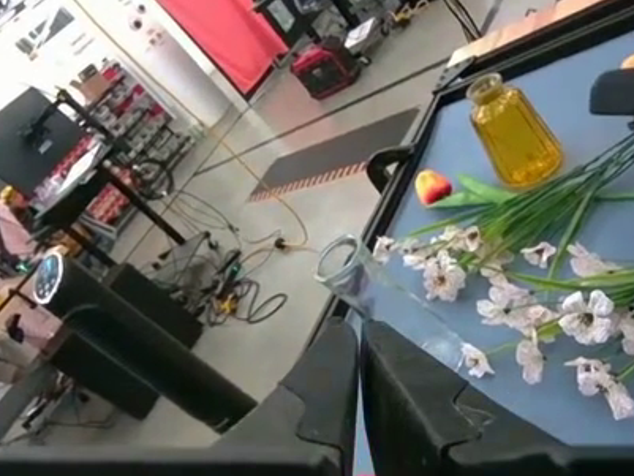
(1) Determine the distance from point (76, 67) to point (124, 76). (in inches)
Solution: 18.4 in.
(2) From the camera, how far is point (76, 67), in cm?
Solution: 520.7 cm.
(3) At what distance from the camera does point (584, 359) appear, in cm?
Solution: 33.5 cm.
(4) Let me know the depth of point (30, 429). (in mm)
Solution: 2932 mm.
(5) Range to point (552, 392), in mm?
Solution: 350 mm.
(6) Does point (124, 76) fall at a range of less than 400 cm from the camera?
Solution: No.
